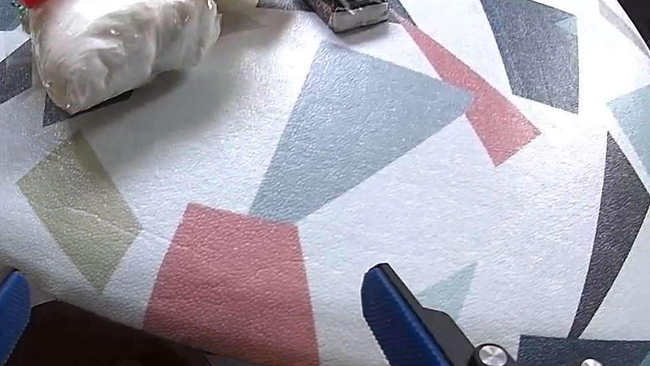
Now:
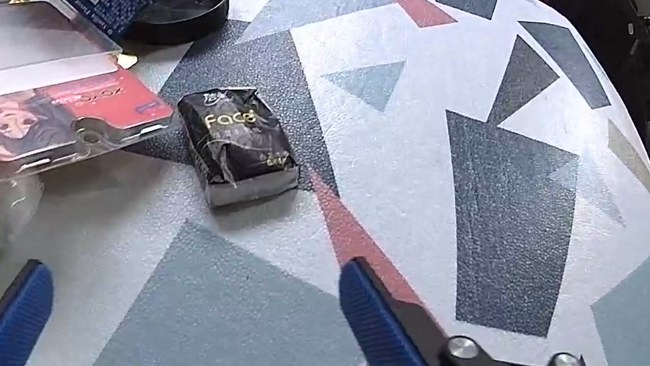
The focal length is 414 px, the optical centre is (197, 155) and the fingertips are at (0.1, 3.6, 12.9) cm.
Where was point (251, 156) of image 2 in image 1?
out of view
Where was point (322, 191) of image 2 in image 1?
[404, 22]
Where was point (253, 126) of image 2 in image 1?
out of view
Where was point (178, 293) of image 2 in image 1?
[330, 80]
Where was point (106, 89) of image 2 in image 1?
out of view
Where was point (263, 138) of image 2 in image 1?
out of view
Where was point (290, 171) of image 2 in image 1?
[384, 5]
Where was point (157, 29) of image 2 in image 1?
out of view
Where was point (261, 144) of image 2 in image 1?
out of view
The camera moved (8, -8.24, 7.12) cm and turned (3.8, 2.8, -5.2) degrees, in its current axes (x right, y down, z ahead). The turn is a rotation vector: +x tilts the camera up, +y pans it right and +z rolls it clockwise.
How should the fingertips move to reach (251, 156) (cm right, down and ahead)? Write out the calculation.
Match in image 1: out of view, so can't triangulate
Depth: about 19.3 cm
Right of the camera = (x - centre x) * depth / focal length = (251 - 197) * 19.3 / 414 = 2.5 cm
Down from the camera = (y - centre y) * depth / focal length = (156 - 155) * 19.3 / 414 = 0.0 cm
Offset = (right, down, depth) - fingertips = (2.5, 0.0, 19.3) - (0.1, 3.6, 12.9) = (2.4, -3.6, 6.4) cm
Between the fingers? no
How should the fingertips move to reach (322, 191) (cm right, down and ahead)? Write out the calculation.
Match in image 1: (404, 22)
Lens distortion: too large to triangulate
Depth: about 20.1 cm
Right of the camera: about 6.3 cm
Down from the camera: about 1.8 cm
Offset = (right, down, depth) - fingertips = (6.3, 1.8, 20.1) - (0.1, 3.6, 12.9) = (6.2, -1.8, 7.2) cm
Between the fingers? no
